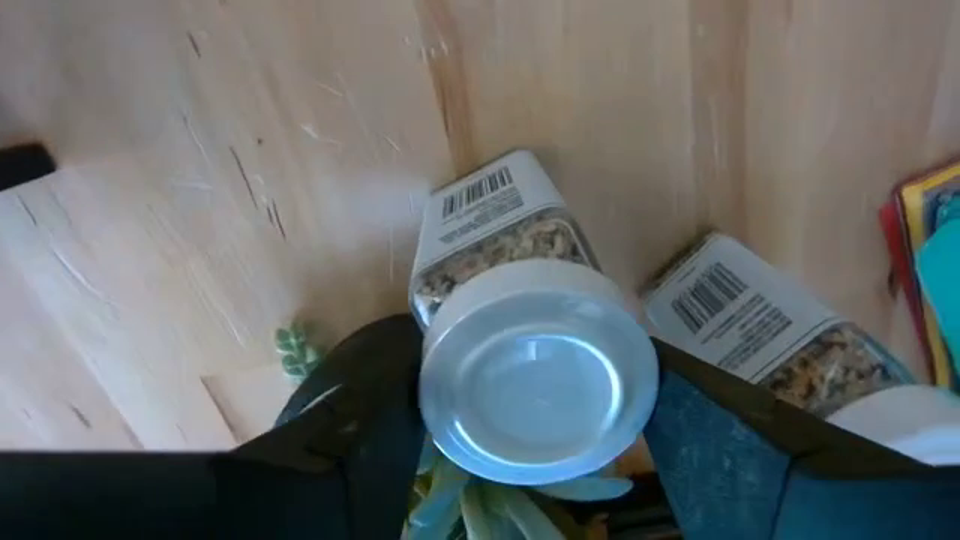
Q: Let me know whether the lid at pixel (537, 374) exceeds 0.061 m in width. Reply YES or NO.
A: NO
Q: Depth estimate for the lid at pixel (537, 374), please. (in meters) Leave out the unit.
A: 0.086
